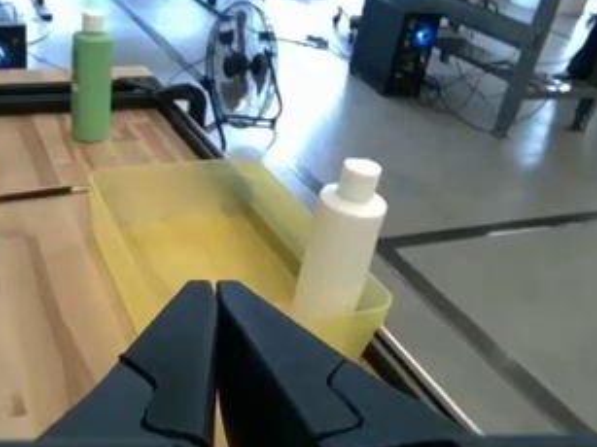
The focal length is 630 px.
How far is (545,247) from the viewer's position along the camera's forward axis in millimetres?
2540

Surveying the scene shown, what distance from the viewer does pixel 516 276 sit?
2.327 metres

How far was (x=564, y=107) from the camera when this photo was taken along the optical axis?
396.4 cm

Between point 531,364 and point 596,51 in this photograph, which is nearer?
point 531,364

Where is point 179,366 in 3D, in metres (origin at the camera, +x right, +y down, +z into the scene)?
(-0.014, 0.017, 0.073)

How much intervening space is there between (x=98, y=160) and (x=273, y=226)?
24.4 centimetres

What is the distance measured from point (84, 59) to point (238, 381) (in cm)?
72.0

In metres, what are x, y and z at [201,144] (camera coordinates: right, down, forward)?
(-0.127, -0.102, 0.814)

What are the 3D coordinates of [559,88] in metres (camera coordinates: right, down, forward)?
(1.318, -0.704, 3.585)

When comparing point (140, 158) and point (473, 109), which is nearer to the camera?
point (140, 158)

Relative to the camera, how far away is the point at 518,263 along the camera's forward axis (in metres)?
2.406

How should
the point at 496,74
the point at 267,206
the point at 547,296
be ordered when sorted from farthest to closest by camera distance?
the point at 496,74 > the point at 547,296 > the point at 267,206

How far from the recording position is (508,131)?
3514mm

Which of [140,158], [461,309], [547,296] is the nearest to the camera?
[140,158]

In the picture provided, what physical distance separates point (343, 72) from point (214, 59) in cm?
147.4

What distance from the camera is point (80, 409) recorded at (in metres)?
0.062

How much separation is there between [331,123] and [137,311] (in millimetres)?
2820

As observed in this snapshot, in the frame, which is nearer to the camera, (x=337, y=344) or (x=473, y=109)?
(x=337, y=344)

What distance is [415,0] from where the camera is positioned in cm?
359.1

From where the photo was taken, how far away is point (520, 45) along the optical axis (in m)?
3.270

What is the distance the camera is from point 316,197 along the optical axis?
2544 mm

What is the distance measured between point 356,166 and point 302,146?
2.487 meters

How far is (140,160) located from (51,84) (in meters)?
0.237
